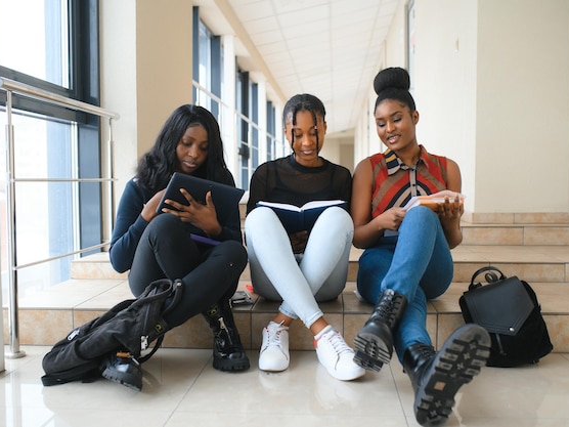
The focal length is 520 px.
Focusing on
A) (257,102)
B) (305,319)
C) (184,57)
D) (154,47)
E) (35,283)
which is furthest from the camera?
(257,102)

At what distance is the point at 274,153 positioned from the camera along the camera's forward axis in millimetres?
11729

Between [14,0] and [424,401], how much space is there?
7.81ft

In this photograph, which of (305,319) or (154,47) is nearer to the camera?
(305,319)

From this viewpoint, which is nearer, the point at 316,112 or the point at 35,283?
the point at 316,112

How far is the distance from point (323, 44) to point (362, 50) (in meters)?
1.46

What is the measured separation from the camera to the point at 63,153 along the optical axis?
9.11 ft

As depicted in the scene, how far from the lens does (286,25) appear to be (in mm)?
6348

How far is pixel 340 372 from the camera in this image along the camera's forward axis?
1.64 m

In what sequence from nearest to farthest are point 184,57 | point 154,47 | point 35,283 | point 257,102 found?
point 35,283 < point 154,47 < point 184,57 < point 257,102

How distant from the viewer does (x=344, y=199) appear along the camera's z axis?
6.57ft

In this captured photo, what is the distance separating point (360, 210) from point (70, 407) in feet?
3.83

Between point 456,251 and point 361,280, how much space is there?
1.15 meters

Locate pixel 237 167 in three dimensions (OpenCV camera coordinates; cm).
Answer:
(-60, -59, 661)

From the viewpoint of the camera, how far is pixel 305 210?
192 cm

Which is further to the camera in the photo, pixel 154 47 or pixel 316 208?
pixel 154 47

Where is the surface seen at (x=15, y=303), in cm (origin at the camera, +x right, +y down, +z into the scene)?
(-97, 32, 187)

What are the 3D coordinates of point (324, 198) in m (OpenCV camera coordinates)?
(0.15, -0.06, 1.96)

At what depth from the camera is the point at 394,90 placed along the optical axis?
1.92 m

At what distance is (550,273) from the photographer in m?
2.52

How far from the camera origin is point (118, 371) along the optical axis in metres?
1.55

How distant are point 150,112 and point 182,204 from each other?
1602 mm

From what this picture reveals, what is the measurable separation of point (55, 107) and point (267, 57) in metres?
5.52
